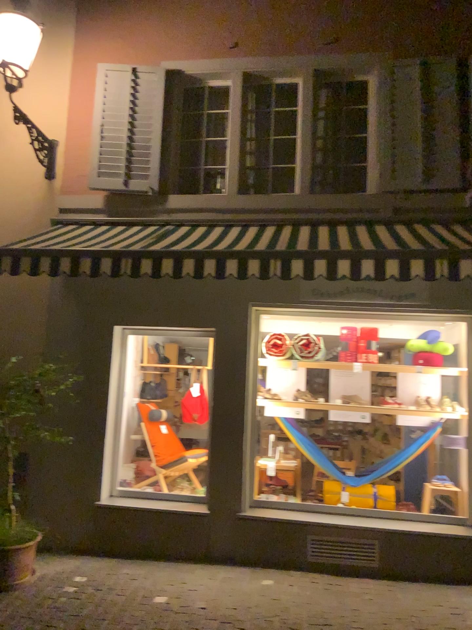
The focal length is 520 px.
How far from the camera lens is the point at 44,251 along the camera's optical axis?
4238 millimetres

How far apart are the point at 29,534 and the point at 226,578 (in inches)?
66.0

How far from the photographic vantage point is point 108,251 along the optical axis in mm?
4191

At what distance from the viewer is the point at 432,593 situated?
430 centimetres

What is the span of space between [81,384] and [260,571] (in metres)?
2.37

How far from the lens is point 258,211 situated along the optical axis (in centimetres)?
498

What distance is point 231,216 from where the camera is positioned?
4.86 metres

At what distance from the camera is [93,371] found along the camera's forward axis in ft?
16.3

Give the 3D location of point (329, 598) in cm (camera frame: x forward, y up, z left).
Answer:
(403, -223, -73)

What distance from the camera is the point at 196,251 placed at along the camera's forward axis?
4156mm

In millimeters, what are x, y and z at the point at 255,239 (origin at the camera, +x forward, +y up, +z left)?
(4285, 569, -169)

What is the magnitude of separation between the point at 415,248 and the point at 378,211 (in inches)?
38.8

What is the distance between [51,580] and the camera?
4246 millimetres

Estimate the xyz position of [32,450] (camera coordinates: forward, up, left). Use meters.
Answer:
(4.62, -1.26, 1.80)

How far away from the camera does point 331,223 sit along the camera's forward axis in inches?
177
